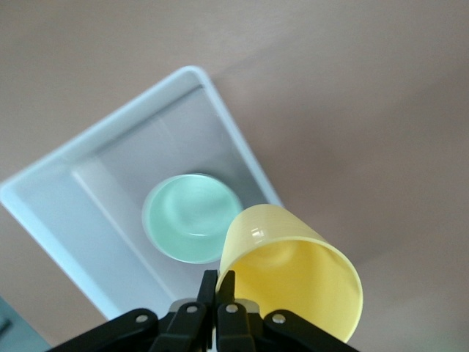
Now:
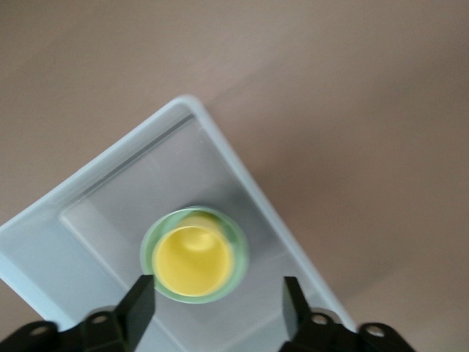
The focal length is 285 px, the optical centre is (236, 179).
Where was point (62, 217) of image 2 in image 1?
[74, 173]
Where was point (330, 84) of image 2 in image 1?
[341, 65]
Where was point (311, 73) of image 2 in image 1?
[324, 52]
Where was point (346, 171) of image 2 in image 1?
[348, 154]
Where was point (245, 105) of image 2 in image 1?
[254, 79]
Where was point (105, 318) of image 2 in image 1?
on the gripper
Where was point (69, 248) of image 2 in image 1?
[79, 202]
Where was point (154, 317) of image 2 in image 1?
[153, 273]
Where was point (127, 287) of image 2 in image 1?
[130, 242]
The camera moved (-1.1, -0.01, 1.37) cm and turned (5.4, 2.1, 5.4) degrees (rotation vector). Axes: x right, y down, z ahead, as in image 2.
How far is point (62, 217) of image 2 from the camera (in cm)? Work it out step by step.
Same point in image 1: (74, 173)
Lens distortion: small
With the camera's turn undone = (74, 173) rotated by (-5.4, -2.1, -5.4) degrees = (60, 216)
Disparity in x = 60 - 62 = -2 px, too small to triangulate
Depth ≈ 35.3 cm
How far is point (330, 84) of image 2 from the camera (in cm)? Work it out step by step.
Same point in image 1: (341, 65)
Lens distortion: small
With the camera's turn undone = (341, 65) rotated by (-5.4, -2.1, -5.4) degrees = (317, 88)
Disparity in x = 317 - 330 = -13 px
Pixels from centre = 317 - 236 = 81 px
Depth = (focal length × move right - pixels from centre × move ahead) / disparity = (285 × (-1.1) - 81 × 1.37) / (-13) = (-313.5 - 110.97) / (-13) = -424.47 / (-13) = 32.7 cm
